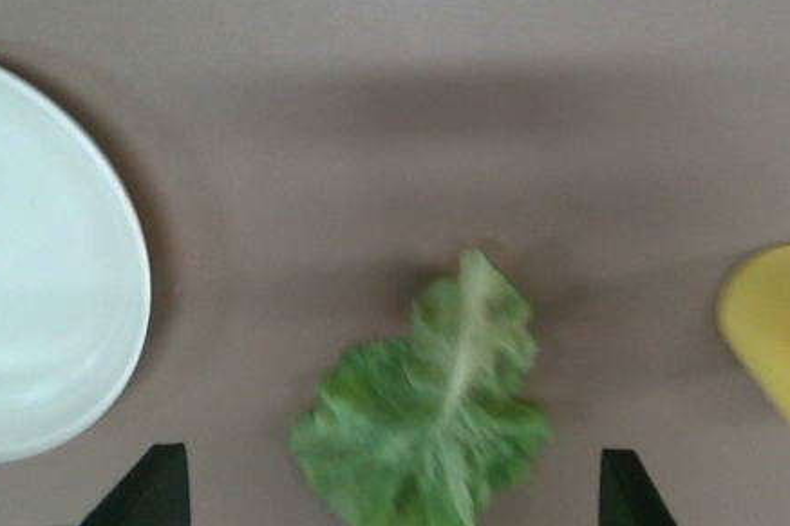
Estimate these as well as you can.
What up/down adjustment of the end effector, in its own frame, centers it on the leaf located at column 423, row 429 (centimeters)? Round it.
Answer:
6 cm down
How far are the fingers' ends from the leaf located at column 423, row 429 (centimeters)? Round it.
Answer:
18 cm
